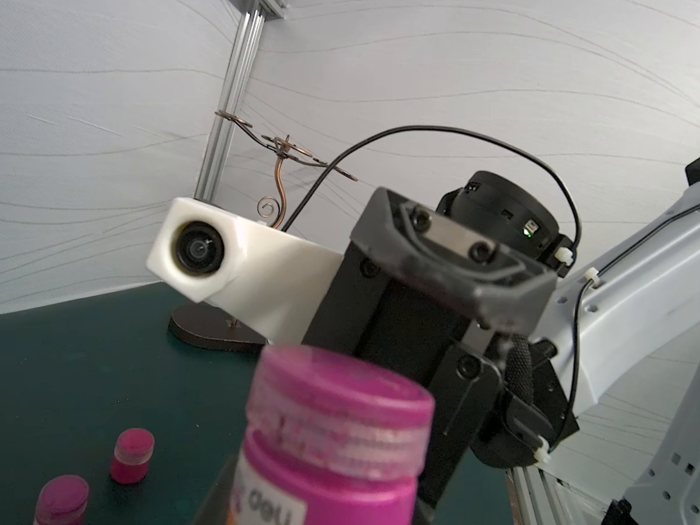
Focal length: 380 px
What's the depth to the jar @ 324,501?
approx. 6.0 cm

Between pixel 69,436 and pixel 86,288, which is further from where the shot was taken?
pixel 86,288

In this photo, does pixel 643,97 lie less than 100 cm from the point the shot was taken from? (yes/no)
yes

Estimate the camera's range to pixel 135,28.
approx. 52.2 cm

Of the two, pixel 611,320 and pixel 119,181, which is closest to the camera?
pixel 611,320

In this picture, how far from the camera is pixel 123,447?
approx. 32.7 cm

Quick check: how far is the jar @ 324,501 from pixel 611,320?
approx. 23.0 cm

